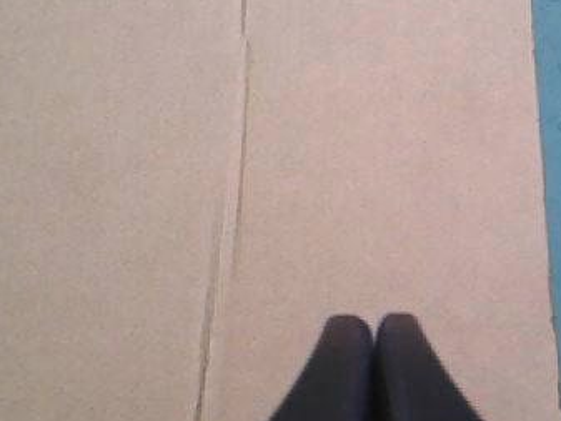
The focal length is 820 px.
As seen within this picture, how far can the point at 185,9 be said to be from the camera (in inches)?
11.60

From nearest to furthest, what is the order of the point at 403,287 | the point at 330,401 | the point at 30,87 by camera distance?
the point at 330,401, the point at 403,287, the point at 30,87

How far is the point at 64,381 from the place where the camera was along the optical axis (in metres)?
0.25

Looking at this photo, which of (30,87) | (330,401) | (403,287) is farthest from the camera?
(30,87)

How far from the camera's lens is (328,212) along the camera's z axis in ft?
0.85

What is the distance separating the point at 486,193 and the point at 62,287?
5.28 inches

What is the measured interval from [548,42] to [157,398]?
0.17 metres

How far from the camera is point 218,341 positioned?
24.9 cm

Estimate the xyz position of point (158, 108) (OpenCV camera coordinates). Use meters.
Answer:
(-0.041, -0.034, 0.281)

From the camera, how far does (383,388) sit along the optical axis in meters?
0.10

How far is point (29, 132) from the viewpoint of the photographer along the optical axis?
0.28 metres

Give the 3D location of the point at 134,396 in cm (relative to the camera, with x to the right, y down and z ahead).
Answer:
(-4.2, 5.3, 24.6)

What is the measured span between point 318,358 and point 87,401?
160 mm

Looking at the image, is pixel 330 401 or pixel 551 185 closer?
pixel 330 401

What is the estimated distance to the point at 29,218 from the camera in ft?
0.89

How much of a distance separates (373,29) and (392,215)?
0.07 m

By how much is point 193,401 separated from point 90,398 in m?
0.03

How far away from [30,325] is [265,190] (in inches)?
3.17

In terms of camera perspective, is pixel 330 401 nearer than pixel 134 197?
Yes

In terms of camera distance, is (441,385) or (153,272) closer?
(441,385)

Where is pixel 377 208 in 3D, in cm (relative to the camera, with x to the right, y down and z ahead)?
(3.0, 0.0, 25.7)

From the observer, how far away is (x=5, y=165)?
0.28m

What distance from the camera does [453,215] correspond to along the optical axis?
0.830ft
